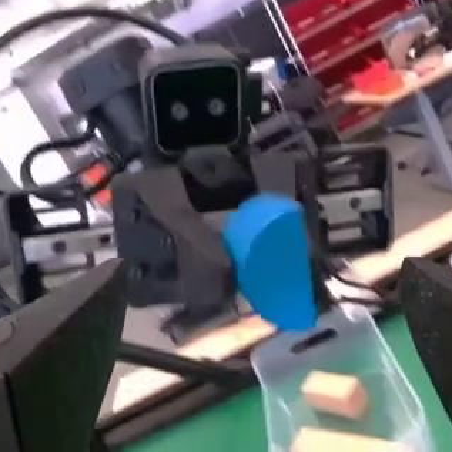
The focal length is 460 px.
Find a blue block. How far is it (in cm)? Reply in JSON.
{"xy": [264, 231], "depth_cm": 13.2}
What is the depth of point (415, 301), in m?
0.10
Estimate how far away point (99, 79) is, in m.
0.27
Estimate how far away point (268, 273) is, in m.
0.13
